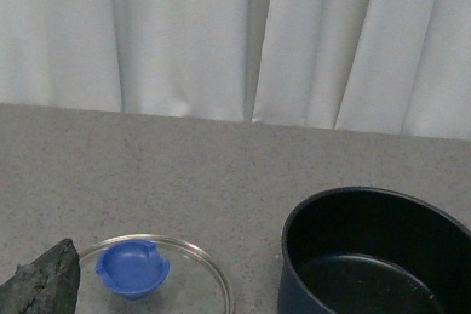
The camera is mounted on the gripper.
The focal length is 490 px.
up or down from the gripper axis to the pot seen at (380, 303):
down
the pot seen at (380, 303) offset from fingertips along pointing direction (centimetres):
23.9
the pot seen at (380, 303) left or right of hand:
right
